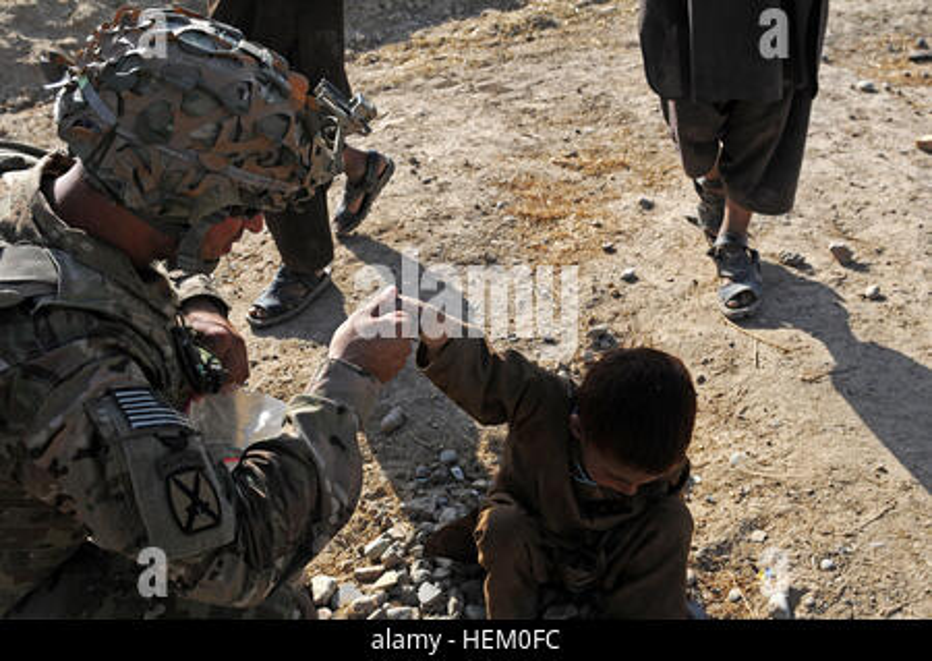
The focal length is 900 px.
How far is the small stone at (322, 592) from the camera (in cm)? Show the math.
Endpoints: (323, 575), (323, 605)
Real span ≈ 9.5 cm
Apparent span = 605 - 575 = 30 px
Distance = focal length × real span / apparent span = 900 × 9.5 / 30 = 285.0 cm
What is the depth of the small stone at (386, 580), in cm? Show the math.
Endpoints: (376, 589), (402, 570)
Real span ≈ 9.7 cm
Apparent span = √((402 - 376)² + (589 - 570)²) = 32 px
Distance = focal length × real span / apparent span = 900 × 9.7 / 32 = 272.8 cm
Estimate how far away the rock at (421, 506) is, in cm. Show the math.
Endpoints: (401, 507), (436, 507)
Real span ≈ 12.0 cm
Apparent span = 436 - 401 = 35 px
Distance = focal length × real span / apparent span = 900 × 12.0 / 35 = 308.6 cm
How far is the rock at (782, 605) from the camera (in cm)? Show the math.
Endpoints: (780, 591), (780, 619)
Real span ≈ 8.3 cm
Apparent span = 619 - 591 = 28 px
Distance = focal length × real span / apparent span = 900 × 8.3 / 28 = 266.8 cm
